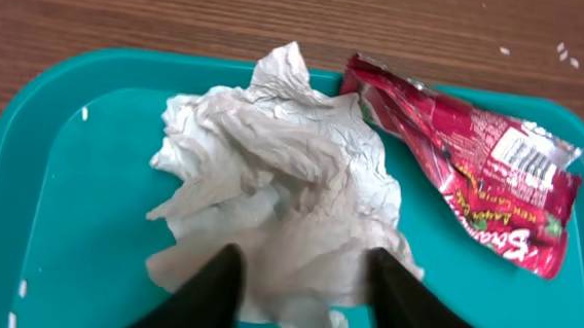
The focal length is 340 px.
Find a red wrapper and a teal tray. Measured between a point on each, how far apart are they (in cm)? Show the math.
Red wrapper: at (495, 162), depth ≈ 16.9 cm
Teal tray: at (72, 187), depth ≈ 15.1 cm
Offset in the image plane ≈ 20.3 cm
Depth offset = 16.9 − 15.1 = 1.8 cm
Total distance = √(offset in the image plane² + depth offset²) = √(20.3² + 1.8²) = 20.4 cm
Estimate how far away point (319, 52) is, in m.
0.192
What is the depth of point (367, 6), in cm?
20.5
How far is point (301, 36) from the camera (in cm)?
19.3
